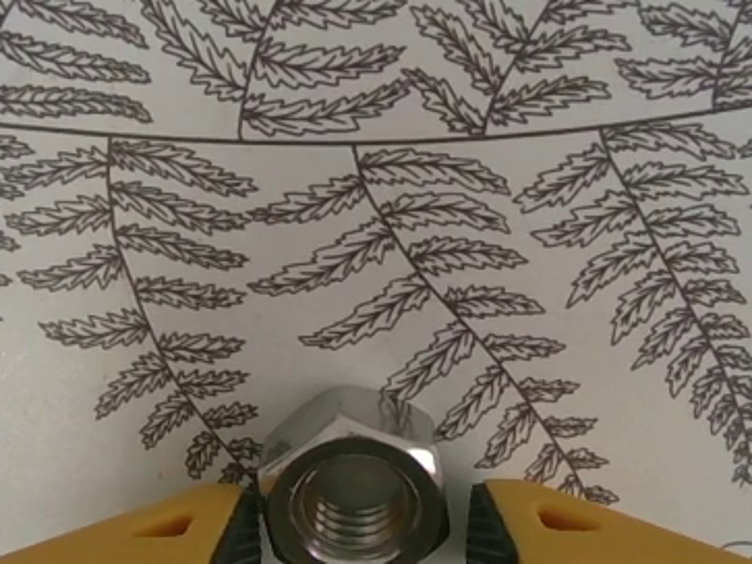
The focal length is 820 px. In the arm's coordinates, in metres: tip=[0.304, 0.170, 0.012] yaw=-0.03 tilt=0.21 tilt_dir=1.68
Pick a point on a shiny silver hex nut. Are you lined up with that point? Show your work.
Shiny silver hex nut: pixel (355, 502)
Where the gripper would land: (365, 524)
Gap right in the image ≈ -0.001 m
Gap up in the image ≈ 0.004 m
Image right, in the arm's axes = (cos(yaw), sin(yaw)) = (cos(-0.03), sin(-0.03)) = (1.000, -0.030)
Image up, in the arm's axes = (-sin(yaw), cos(yaw)) = (0.030, 1.000)
Move = gap right × image right + gap up × image up = -0.001 × (1.000, -0.030) + 0.004 × (0.030, 1.000) = (-0.001, 0.004) m
Goal = tip + move = (0.304, 0.170) + (-0.001, 0.004) = (0.303, 0.174) m
Distance to move = √((-0.001)² + 0.004²) = 0.004 m
Lined up (within 0.02 m)? 0.004 < 0.02, so yes
